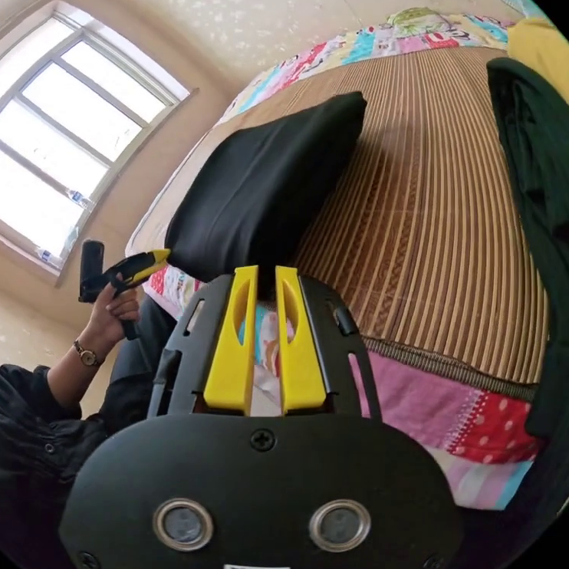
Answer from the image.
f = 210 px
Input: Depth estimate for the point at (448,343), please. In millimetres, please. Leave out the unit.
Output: 158
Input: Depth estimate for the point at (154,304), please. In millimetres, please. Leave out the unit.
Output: 561
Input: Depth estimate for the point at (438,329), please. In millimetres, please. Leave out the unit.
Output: 170
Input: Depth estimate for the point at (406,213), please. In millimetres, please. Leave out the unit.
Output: 239
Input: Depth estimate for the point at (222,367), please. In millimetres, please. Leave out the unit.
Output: 68
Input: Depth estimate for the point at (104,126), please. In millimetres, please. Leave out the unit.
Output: 1184
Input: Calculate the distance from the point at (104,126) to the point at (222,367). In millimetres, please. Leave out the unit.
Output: 2479
